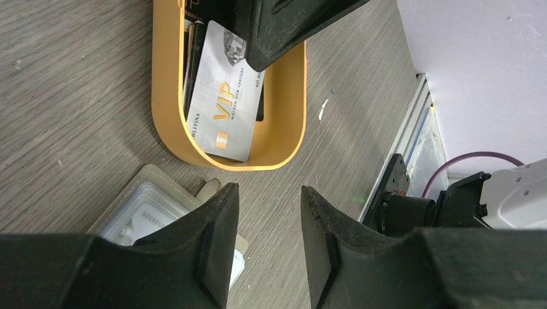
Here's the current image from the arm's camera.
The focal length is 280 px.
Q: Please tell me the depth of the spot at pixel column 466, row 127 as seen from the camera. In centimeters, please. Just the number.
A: 57.2
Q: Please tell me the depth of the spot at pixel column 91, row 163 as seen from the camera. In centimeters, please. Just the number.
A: 14.8
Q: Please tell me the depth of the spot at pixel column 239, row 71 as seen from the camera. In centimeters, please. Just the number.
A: 20.1
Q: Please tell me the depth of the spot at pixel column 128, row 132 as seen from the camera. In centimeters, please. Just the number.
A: 16.1
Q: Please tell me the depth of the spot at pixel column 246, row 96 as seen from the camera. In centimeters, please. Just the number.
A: 20.7
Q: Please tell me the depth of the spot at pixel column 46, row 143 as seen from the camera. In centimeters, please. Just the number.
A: 13.4
